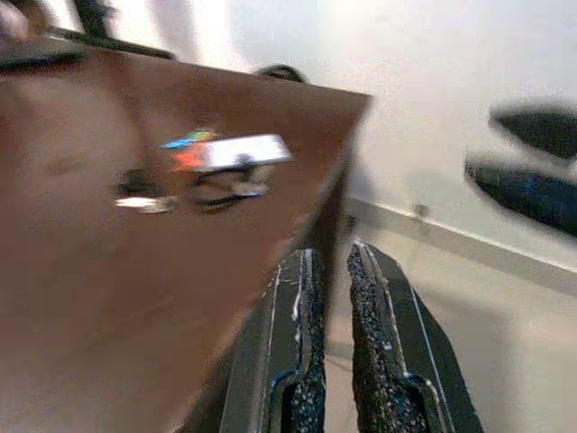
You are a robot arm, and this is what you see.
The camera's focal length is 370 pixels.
[INFO] the spot at pixel (520, 375) minus the spot at pixel (203, 349) depth: 0.616 meters.
[INFO] real distance the spot at pixel (193, 232) to the spot at pixel (520, 375): 0.888 meters.
[INFO] Euclidean the spot at pixel (203, 349)–the spot at pixel (412, 226): 0.993 meters.
[INFO] the spot at pixel (193, 232) depth from viewpoint: 0.309 meters.
[INFO] distance from the spot at pixel (185, 272) to the spot at pixel (73, 374): 0.093 meters.
[INFO] relative depth the spot at pixel (412, 226) wrt the spot at pixel (277, 354): 1.055 meters.
